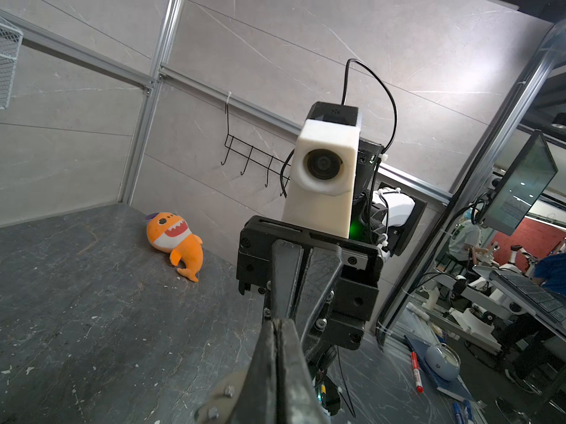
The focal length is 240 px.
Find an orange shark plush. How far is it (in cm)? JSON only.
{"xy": [169, 233], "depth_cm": 68.5}
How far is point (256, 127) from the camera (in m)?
0.784
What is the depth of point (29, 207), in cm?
62.0
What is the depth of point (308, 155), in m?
0.133
